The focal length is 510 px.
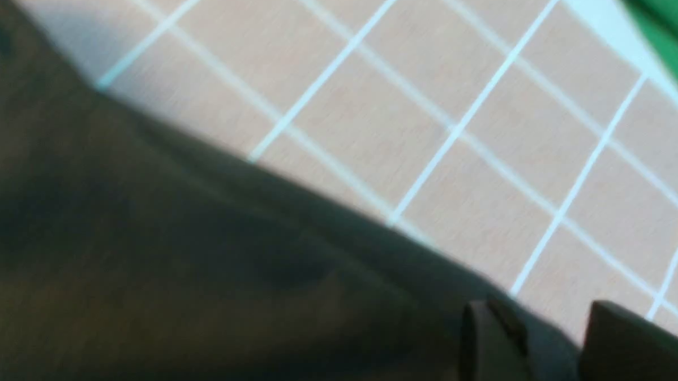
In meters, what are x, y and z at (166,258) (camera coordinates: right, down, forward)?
(-0.049, 0.019, 0.149)

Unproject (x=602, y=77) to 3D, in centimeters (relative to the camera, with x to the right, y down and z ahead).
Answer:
(10.3, -4.4, 20.1)

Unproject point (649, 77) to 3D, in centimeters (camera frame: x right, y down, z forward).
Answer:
(12.5, -4.6, 20.6)

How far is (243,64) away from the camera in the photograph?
171 millimetres

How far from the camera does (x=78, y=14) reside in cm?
16.4

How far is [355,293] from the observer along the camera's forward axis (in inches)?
6.25

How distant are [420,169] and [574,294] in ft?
0.226

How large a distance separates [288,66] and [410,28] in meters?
0.048

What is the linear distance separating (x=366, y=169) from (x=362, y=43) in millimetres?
46

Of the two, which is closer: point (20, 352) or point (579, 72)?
point (20, 352)

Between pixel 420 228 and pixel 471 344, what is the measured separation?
0.248ft

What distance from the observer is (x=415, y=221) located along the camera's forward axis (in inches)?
6.69

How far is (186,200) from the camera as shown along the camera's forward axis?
0.155 metres

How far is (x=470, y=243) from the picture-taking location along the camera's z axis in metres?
0.172

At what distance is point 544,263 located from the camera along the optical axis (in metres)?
0.176

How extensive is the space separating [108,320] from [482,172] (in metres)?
0.127

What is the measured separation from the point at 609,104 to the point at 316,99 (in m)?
0.115

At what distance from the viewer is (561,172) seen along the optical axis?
186 mm

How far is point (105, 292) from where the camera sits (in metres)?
0.143

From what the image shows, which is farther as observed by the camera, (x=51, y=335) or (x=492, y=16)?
(x=492, y=16)

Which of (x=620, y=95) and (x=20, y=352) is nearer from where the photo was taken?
(x=20, y=352)
